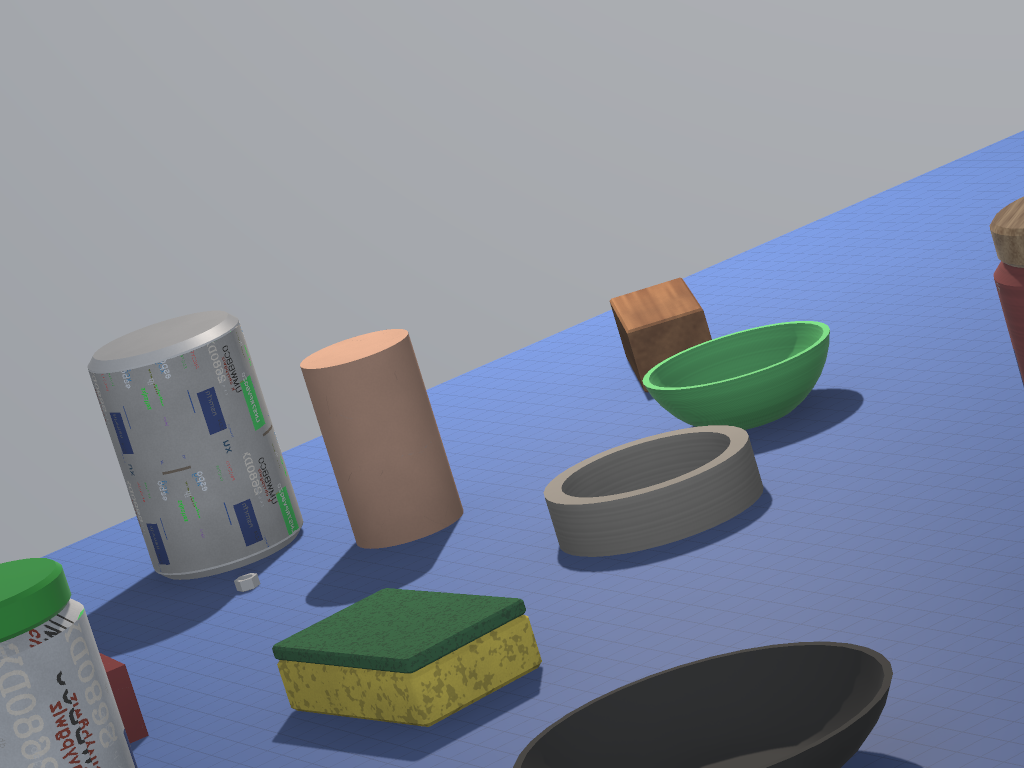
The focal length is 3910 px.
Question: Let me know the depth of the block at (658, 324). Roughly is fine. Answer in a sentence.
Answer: Its depth is about 190 centimetres.

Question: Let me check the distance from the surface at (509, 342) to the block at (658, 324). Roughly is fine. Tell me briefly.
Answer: Roughly 242 centimetres.

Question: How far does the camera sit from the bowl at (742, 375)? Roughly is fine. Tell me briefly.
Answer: 176 centimetres or so.

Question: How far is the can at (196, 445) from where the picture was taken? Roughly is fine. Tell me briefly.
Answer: 180 centimetres or so.

